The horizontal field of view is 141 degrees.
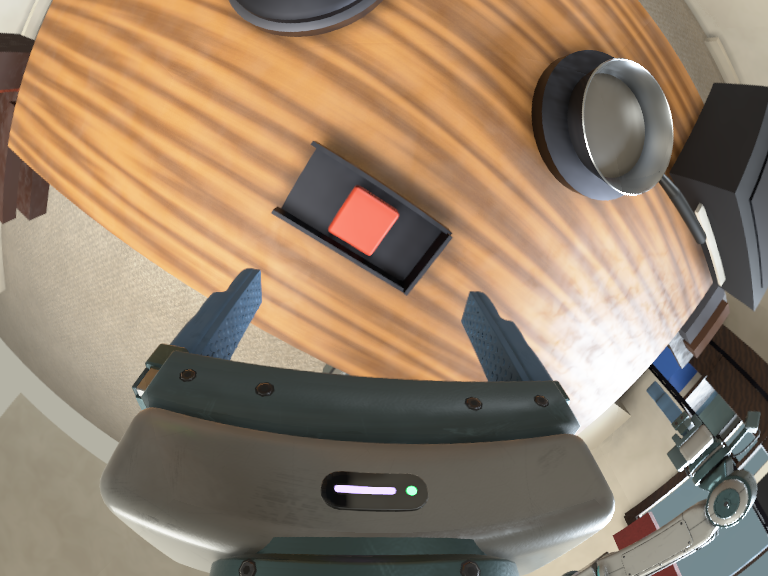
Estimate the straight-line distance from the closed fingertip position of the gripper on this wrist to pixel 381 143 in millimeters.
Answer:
248

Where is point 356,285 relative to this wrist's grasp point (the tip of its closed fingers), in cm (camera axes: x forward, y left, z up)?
(25.8, 2.7, 0.8)

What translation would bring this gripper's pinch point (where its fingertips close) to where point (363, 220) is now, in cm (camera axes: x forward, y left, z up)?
(18.1, 1.3, 8.0)

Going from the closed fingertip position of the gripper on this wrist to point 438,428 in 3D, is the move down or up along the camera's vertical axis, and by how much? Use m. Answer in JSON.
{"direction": "down", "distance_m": 0.027}

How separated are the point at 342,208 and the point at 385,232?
0.184 feet

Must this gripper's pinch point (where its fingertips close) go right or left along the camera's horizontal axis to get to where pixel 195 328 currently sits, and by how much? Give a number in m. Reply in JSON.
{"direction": "left", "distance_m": 0.059}

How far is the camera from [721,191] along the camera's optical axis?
0.239 meters

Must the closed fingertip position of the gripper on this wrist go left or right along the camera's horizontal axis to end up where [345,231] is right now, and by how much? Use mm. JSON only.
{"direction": "left", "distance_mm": 34}

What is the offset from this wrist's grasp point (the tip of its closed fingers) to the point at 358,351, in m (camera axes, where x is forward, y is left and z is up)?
(0.308, 0.029, -0.093)

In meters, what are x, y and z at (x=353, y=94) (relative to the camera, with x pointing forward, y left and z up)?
(0.312, 0.035, 0.224)

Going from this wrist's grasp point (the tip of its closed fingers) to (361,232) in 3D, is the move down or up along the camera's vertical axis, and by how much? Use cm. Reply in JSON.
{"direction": "up", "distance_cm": 6.8}

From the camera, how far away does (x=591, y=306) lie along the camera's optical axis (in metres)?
0.454

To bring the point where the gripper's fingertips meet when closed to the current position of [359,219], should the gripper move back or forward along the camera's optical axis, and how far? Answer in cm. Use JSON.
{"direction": "forward", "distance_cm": 18.0}

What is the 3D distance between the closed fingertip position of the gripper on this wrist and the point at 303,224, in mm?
225

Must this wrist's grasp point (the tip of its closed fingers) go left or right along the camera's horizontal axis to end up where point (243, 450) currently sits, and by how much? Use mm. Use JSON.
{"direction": "left", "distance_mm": 17}

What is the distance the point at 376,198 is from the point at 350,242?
59mm

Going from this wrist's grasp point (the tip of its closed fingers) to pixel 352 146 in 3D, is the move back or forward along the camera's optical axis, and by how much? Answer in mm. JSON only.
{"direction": "forward", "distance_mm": 177}

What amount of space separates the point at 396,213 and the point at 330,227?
76 mm

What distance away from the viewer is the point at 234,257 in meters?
0.396

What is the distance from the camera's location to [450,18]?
0.880ft
